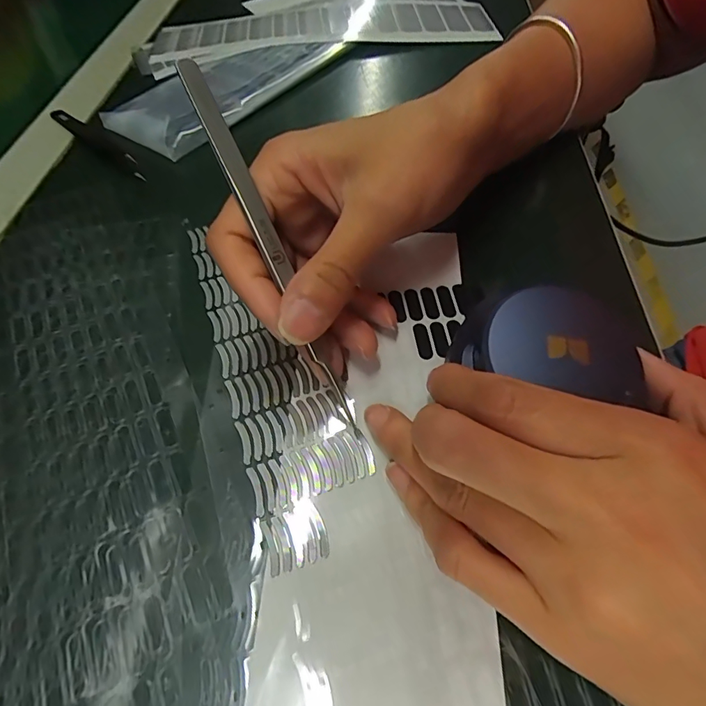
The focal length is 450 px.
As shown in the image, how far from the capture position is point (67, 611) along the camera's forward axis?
0.505 ft

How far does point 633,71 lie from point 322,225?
0.871ft

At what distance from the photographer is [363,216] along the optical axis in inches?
6.72

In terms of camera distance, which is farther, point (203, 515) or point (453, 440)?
point (203, 515)

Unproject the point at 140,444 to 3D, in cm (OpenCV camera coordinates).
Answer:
(-8.8, 3.8, 18.7)

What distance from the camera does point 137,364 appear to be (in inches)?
8.25

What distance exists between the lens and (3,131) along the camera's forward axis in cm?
100.2

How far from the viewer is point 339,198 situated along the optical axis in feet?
0.598

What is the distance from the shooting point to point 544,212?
30.8 centimetres

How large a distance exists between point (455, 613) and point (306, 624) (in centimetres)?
5.0

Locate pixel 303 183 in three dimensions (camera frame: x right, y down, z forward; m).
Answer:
(-0.020, -0.067, 0.179)

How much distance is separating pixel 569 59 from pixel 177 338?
0.264 metres

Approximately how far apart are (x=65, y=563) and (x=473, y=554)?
5.62 inches

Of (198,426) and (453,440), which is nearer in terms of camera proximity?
(453,440)

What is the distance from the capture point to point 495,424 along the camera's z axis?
0.444ft

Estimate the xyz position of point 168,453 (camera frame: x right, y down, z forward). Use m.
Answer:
(-0.076, 0.041, 0.185)

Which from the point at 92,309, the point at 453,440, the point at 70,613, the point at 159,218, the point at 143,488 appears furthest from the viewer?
the point at 159,218

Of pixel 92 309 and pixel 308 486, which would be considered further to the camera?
pixel 92 309

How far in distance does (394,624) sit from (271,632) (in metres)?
0.040

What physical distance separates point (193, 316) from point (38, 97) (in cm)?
115.1

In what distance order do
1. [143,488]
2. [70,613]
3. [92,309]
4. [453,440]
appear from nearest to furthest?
[453,440]
[70,613]
[143,488]
[92,309]

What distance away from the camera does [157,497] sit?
0.175m

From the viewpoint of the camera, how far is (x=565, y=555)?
0.382ft
